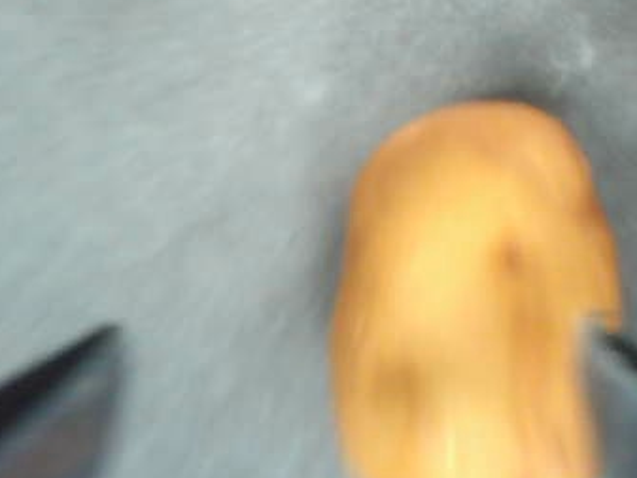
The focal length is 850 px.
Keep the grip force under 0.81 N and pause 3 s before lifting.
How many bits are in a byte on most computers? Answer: Eight bits
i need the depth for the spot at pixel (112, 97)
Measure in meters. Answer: 0.204 m.
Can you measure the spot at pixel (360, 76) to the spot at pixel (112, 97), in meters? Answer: 0.059 m.
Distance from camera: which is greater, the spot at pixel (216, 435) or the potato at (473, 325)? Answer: The spot at pixel (216, 435).
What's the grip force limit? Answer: 0.81 N
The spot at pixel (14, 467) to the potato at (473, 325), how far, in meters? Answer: 0.081 m.
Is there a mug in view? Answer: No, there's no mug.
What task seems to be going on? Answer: The gripper seems to be moving in to pick up a rounded, potato-like object from a grey surface.
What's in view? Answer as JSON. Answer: ["rounded orange-brown object, like a potato", "grey surface", "two dark gripper fingers"]
